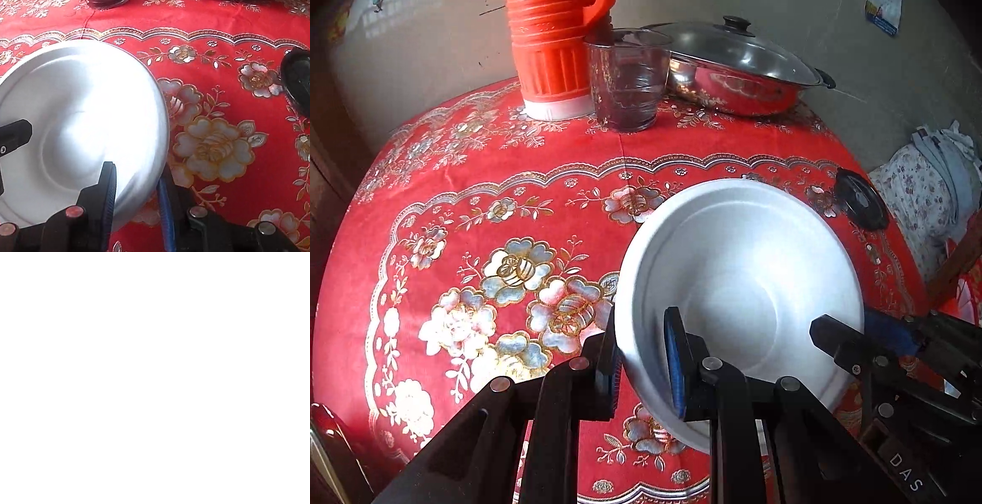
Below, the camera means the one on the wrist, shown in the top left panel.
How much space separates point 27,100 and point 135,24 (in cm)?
16.5

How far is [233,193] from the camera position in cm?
16.2

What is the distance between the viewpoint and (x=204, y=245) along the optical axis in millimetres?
66

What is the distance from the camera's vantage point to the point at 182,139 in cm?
18.6

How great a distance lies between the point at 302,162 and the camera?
0.543ft

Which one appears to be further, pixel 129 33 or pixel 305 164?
pixel 129 33

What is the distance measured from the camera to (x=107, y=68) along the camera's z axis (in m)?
0.15

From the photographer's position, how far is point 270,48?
0.23 meters

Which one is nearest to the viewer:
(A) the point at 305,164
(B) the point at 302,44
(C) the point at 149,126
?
(C) the point at 149,126

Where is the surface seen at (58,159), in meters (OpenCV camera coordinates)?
(-0.072, 0.026, 0.159)

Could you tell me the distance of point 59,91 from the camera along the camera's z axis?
0.16 m

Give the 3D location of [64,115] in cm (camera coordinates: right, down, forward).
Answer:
(-7.0, -0.8, 16.6)

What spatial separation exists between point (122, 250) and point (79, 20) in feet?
0.91

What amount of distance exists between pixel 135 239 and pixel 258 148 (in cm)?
12.0

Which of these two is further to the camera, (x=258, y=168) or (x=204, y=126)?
(x=204, y=126)

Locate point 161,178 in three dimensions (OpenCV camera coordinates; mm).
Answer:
(3, 26, 112)

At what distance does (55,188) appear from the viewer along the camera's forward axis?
0.15m

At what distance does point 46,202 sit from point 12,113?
0.07 metres

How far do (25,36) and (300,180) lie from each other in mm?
370

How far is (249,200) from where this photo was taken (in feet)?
0.52

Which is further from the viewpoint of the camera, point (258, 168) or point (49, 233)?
point (258, 168)

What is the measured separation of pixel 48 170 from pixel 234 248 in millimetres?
138

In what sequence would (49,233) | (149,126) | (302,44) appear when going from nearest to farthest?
(49,233), (149,126), (302,44)
